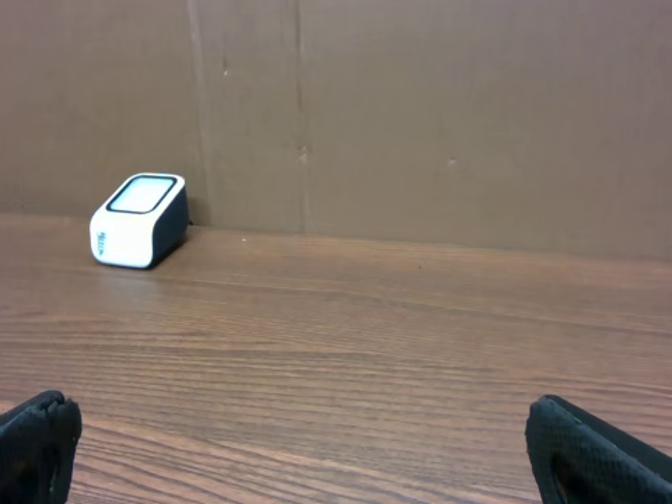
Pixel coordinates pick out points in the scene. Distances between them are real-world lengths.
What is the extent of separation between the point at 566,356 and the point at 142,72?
611 millimetres

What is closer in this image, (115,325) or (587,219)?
(115,325)

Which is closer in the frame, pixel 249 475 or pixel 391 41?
pixel 249 475

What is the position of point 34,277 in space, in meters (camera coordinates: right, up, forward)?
(-0.367, -0.032, 0.531)

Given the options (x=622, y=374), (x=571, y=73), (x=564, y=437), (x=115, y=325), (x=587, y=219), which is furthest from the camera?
(x=587, y=219)

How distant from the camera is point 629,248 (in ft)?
1.927

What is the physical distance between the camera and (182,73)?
595mm

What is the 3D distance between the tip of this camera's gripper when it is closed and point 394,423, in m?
0.262

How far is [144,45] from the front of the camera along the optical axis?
589mm

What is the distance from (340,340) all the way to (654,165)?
420mm

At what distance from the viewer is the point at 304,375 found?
1.253ft

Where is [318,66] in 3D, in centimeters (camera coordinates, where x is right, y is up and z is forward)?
(-2.2, 22.9, 55.7)

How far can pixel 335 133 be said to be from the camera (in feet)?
1.935

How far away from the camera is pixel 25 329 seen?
1.425ft

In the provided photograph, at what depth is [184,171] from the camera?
658 mm

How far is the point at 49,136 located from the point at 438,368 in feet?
2.210

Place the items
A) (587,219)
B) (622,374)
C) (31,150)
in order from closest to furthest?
1. (622,374)
2. (587,219)
3. (31,150)

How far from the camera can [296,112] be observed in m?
0.588

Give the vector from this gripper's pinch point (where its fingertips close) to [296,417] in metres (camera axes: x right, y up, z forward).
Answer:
(-0.025, -0.090, 0.245)

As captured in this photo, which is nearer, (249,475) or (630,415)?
(249,475)

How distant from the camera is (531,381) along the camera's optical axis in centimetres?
38.0

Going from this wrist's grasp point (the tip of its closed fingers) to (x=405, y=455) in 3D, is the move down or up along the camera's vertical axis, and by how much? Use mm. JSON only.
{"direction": "down", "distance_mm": 104}

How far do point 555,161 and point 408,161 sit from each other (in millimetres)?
174

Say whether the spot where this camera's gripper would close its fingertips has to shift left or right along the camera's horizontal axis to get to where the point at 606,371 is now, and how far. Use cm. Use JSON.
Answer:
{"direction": "right", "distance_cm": 23.3}

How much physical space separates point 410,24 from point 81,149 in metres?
0.516

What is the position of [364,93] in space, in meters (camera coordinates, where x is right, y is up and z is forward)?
(0.035, 0.196, 0.561)
